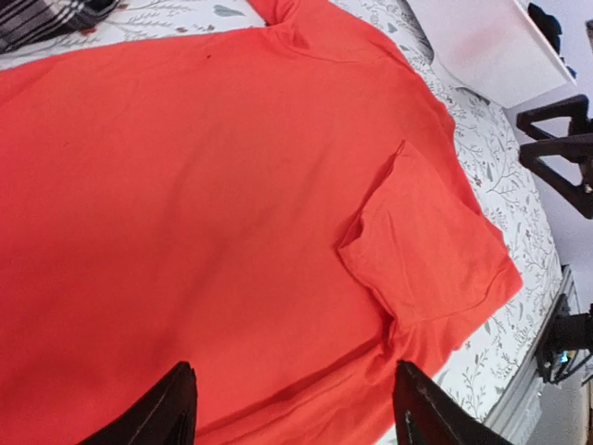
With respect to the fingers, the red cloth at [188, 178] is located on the left.
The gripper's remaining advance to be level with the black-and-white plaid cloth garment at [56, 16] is 12.5 cm.
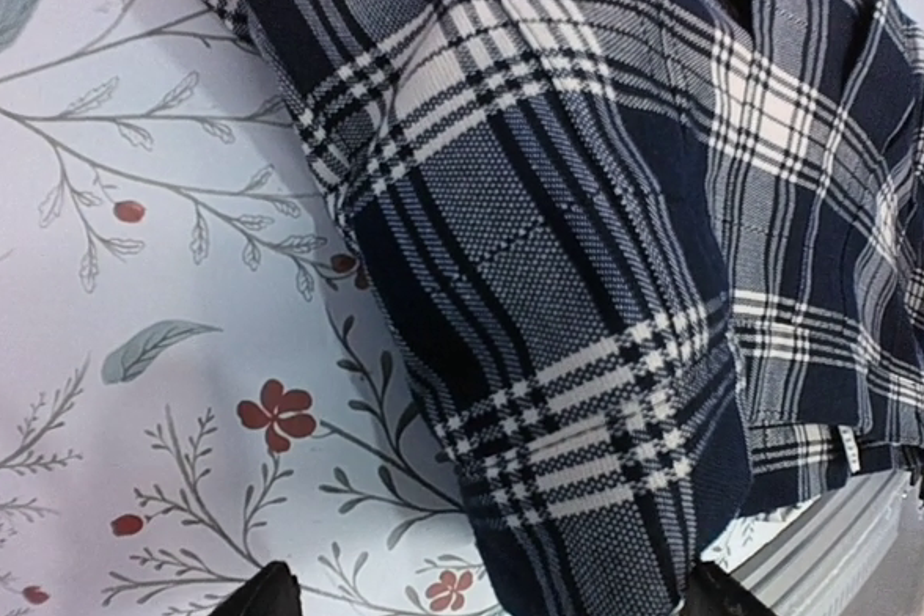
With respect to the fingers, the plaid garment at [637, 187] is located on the right.
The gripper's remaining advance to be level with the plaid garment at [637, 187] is 3.4 cm.
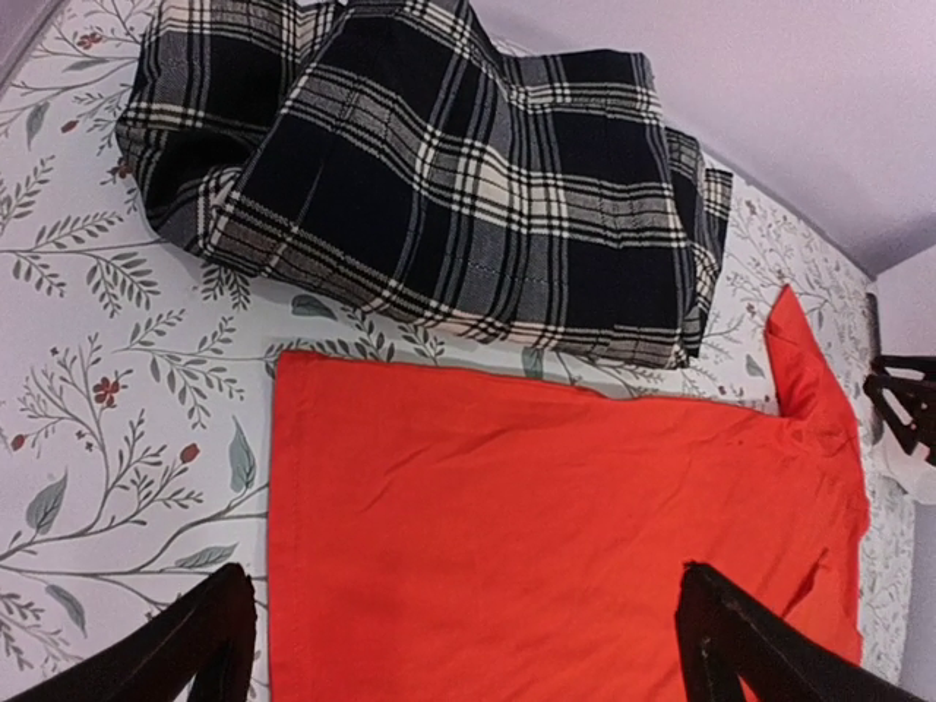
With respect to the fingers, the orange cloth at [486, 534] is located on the right.
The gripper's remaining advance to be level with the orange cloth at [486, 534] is 11.2 cm.
